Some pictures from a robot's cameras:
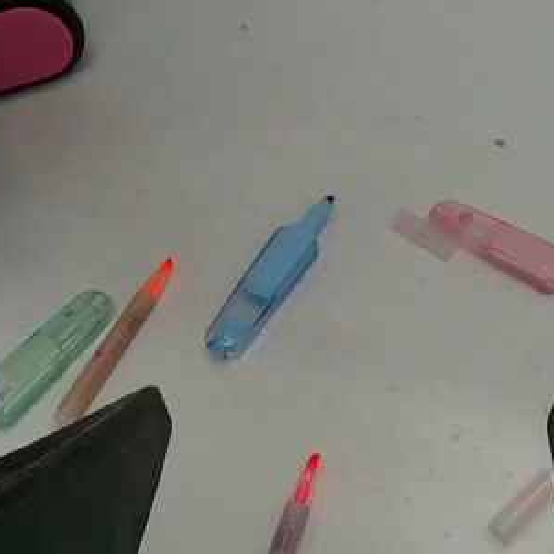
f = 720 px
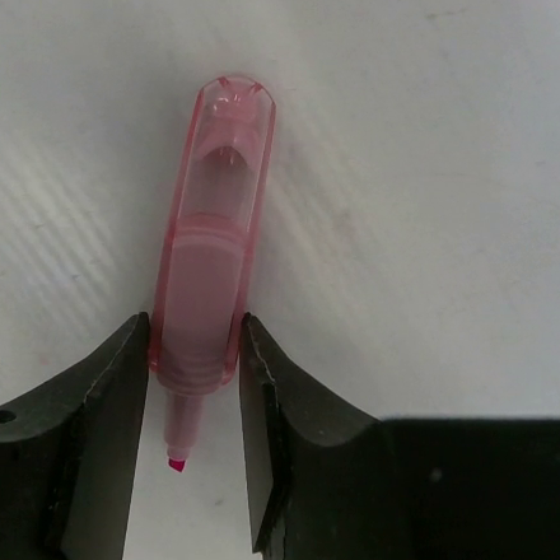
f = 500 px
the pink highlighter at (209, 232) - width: 27 mm
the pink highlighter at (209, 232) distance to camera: 135 mm
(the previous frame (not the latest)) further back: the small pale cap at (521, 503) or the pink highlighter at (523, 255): the pink highlighter
